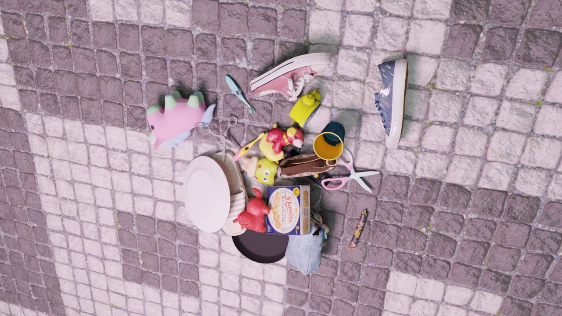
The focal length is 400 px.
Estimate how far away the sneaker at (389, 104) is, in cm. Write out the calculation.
Opposite edges: (394, 60), (388, 148)
Real span across the view ≈ 22.7 cm
Span in pixels = √((394 - 388)² + (148 - 60)²) = 88 px
Depth = focal length × real span / span in pixels = 400 × 22.7 / 88 = 103.2 cm
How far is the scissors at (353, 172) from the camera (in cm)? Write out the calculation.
Opposite edges: (343, 148), (379, 173)
Real span across the view ≈ 12.7 cm
Span in pixels = √((379 - 343)² + (173 - 148)²) = 44 px
Depth = focal length × real span / span in pixels = 400 × 12.7 / 44 = 115.5 cm
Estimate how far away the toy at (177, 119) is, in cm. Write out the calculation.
Opposite edges: (153, 147), (215, 104)
Real span across the view ≈ 22.5 cm
Span in pixels = √((215 - 153)² + (147 - 104)²) = 75 px
Depth = focal length × real span / span in pixels = 400 × 22.5 / 75 = 120.0 cm
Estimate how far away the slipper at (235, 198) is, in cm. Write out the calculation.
Opposite edges: (226, 150), (237, 235)
Real span across the view ≈ 27.0 cm
Span in pixels = √((237 - 226)² + (235 - 150)²) = 86 px
Depth = focal length × real span / span in pixels = 400 × 27.0 / 86 = 125.6 cm
